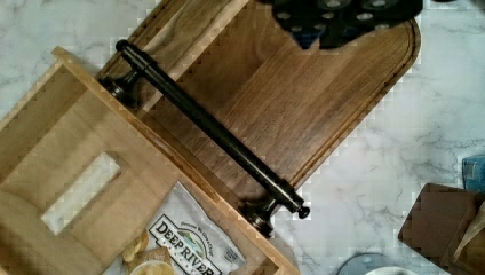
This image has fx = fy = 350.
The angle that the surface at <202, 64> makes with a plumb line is 89°.
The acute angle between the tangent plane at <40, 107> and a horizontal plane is 89°.
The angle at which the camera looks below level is 85°.
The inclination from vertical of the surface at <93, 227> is 90°.
